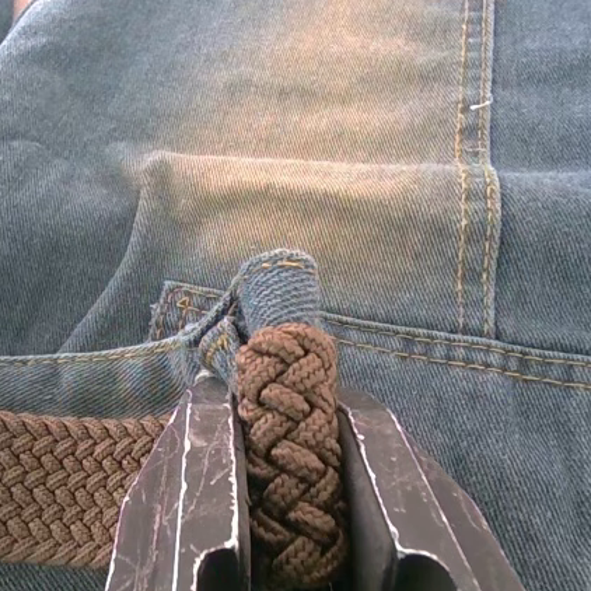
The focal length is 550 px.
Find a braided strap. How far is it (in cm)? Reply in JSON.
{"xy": [286, 364], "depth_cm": 7.8}
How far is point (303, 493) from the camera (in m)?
0.070
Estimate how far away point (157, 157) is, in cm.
17.9
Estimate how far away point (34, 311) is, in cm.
15.9
